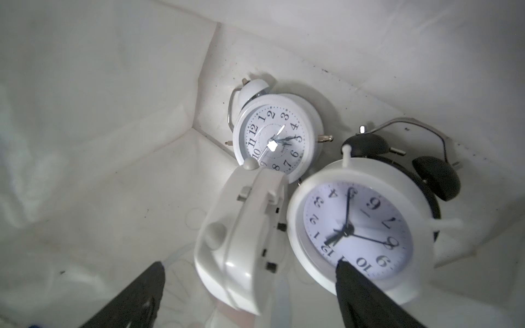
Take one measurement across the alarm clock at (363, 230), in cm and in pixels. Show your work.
Actual size ≈ 14.5 cm
Edge pixels: (328, 290), (427, 125)
Size in pixels = √((427 - 328)² + (290 - 125)²) = 192 px
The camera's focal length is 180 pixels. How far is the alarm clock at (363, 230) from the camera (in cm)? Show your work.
Depth = focal length × actual size / size in pixels = 180 × 14.5 / 192 = 13.6 cm
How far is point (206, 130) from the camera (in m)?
0.246
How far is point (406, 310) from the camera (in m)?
0.158
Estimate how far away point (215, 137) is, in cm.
24.2
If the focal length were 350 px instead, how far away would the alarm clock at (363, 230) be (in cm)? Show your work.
Depth = focal length × actual size / size in pixels = 350 × 14.5 / 192 = 26.4 cm
